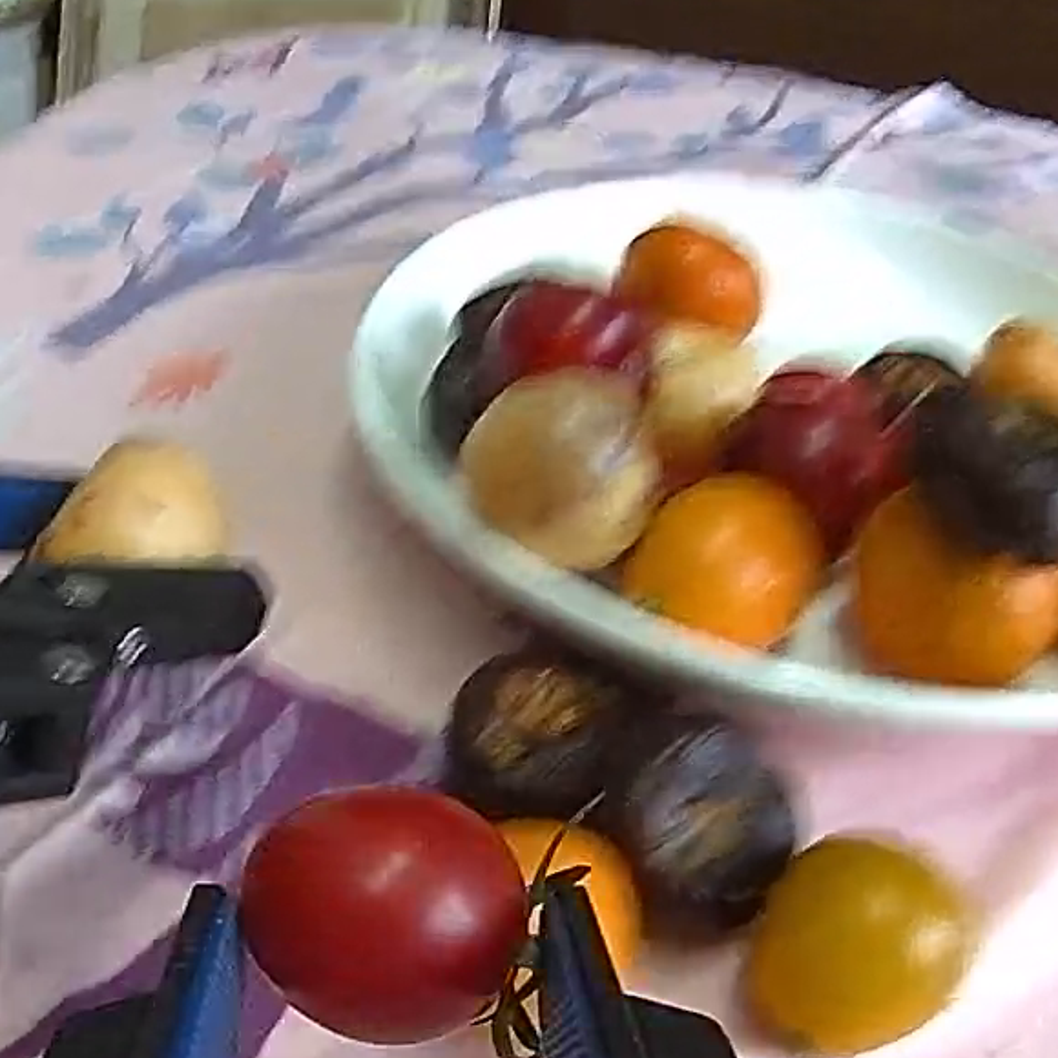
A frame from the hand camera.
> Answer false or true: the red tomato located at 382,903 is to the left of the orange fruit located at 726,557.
true
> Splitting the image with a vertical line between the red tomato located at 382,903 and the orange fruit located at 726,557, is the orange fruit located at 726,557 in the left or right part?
right
